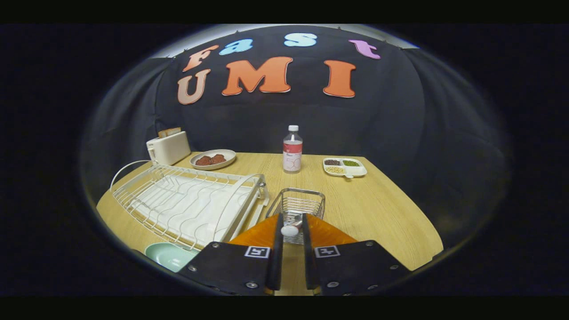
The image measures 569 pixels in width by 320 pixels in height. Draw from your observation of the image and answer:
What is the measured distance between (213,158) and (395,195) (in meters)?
0.67

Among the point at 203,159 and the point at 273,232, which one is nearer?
the point at 273,232

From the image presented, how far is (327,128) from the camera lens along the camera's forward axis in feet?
2.13

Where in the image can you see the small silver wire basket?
(297,205)

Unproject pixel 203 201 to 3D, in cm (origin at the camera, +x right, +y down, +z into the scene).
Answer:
(-21.0, 10.2, 30.8)

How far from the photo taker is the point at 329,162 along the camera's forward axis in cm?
52.4

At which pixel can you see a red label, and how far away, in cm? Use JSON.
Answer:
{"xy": [292, 150], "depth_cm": 42.5}

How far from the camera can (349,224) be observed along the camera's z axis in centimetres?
26.1

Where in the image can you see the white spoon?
(291, 230)

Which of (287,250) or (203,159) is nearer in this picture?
(287,250)

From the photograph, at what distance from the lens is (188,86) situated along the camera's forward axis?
0.60m

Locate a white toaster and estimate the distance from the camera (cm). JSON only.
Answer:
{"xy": [168, 147], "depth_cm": 46.1}

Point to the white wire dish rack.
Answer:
[186, 204]

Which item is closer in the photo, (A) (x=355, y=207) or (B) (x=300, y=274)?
(B) (x=300, y=274)

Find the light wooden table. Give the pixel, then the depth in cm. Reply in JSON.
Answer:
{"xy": [382, 209], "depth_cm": 28.8}

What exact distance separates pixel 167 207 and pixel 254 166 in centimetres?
34.7

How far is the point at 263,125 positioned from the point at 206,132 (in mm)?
348

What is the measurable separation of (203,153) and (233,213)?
440 millimetres

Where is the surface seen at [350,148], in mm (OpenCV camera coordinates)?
(312, -101, 680)

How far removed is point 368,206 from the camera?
30.5 cm

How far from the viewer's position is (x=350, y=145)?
67.3 centimetres

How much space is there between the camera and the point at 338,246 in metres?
0.08

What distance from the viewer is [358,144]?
2.185 ft
